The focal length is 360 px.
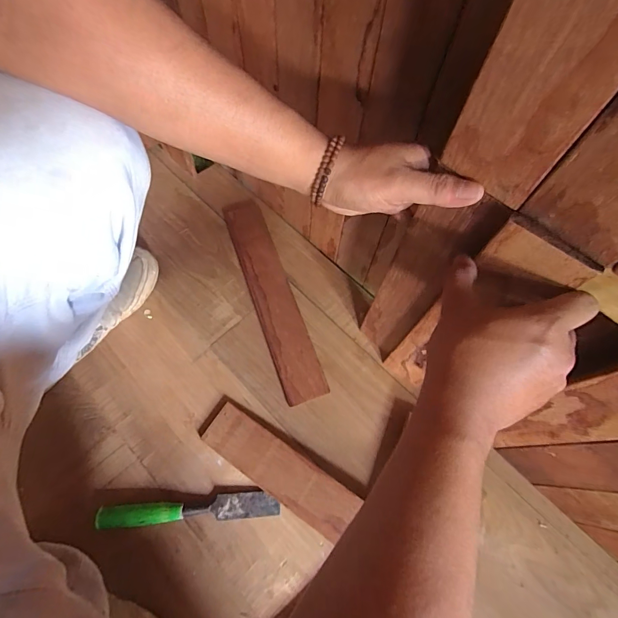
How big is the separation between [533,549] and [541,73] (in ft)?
1.911

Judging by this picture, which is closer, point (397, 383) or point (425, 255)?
point (425, 255)

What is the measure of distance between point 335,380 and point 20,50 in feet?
1.628

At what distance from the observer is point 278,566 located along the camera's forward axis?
1.549 feet

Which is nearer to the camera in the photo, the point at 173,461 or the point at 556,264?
the point at 556,264

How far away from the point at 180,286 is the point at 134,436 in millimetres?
248

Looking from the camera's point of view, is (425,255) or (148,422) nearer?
(425,255)

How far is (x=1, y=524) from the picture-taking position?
0.251 meters

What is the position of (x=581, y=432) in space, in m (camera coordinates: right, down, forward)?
(0.276, 0.126, 0.365)

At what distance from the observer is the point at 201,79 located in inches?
9.47

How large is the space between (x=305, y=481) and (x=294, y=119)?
0.434m

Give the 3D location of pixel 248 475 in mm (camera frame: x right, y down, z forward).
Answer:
(-82, 227, 489)

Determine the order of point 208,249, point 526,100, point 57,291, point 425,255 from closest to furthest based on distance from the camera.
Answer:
point 526,100 → point 57,291 → point 425,255 → point 208,249

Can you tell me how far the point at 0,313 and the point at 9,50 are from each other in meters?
0.176

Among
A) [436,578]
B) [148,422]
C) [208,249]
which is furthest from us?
[208,249]

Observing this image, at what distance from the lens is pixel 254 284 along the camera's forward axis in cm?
62.7

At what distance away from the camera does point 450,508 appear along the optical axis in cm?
18.9

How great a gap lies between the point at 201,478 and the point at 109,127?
442mm

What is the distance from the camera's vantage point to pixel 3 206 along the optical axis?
0.773ft

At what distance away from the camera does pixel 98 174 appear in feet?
0.823

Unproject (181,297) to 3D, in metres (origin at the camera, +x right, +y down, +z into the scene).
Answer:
(-0.217, -0.020, 0.613)

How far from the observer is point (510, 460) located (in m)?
0.529

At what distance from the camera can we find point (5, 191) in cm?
23.2
